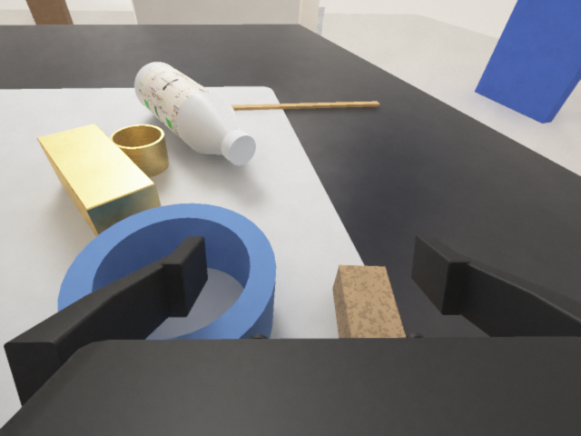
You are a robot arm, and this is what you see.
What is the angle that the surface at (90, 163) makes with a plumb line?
90°.

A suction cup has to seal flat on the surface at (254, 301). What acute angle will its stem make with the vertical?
0°.

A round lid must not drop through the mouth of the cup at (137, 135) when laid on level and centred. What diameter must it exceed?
42 mm.

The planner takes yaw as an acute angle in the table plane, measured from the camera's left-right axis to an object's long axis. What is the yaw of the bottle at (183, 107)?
49°.

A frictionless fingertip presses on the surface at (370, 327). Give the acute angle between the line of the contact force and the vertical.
0°.

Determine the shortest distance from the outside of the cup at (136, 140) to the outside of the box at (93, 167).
4 mm.

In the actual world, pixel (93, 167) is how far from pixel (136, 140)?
97 mm.

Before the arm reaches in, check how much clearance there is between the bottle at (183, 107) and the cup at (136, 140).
15 mm.

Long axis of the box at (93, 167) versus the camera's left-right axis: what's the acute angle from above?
46°.

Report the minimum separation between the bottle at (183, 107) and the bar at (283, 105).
17 mm.

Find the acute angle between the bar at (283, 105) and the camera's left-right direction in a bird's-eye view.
14°.

